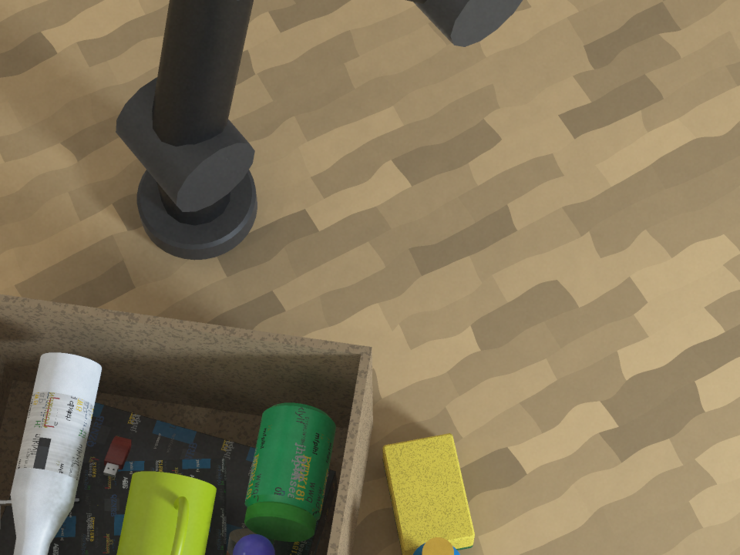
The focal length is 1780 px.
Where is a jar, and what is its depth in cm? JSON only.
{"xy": [289, 472], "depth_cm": 167.6}
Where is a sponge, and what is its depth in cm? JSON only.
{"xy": [428, 492], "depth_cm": 182.4}
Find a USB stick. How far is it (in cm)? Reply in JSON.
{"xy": [116, 455], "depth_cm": 173.3}
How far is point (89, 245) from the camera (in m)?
1.987
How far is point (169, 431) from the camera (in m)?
1.837
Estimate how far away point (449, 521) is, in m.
1.812
